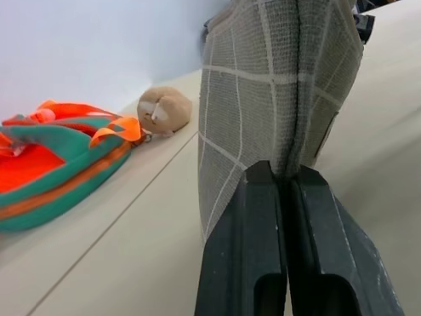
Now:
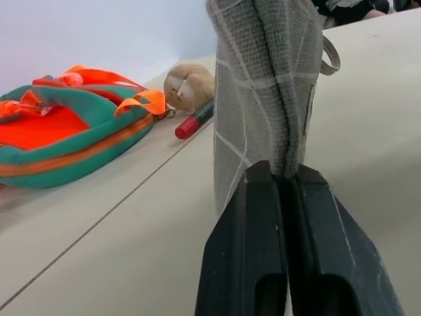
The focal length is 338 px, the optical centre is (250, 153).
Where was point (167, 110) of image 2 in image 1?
[144, 135]
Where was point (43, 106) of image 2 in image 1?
[16, 147]
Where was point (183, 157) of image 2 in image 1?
[163, 180]
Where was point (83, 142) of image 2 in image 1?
[60, 178]
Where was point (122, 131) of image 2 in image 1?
[99, 162]
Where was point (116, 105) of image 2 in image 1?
[90, 136]
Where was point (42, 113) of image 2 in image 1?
[15, 154]
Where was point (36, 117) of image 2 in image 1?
[8, 158]
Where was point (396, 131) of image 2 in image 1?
[367, 128]
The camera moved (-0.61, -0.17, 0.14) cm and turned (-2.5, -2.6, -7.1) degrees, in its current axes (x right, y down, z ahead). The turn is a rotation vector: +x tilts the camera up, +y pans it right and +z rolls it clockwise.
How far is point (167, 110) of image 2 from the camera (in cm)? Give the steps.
Same point in image 1: (144, 135)
Lens distortion: small
Without the rotation = (144, 135) rotated by (2.5, 2.6, 7.1) degrees = (164, 109)
Shift in x = 164 - 167 = -3 px, too small to triangulate
Estimated depth ≈ 48.7 cm
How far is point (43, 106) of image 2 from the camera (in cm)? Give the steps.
Same point in image 1: (16, 147)
Lens distortion: small
Without the rotation = (16, 147) rotated by (2.5, 2.6, 7.1) degrees = (41, 105)
Shift in x = 41 - 43 = -2 px, too small to triangulate
Estimated depth ≈ 47.9 cm
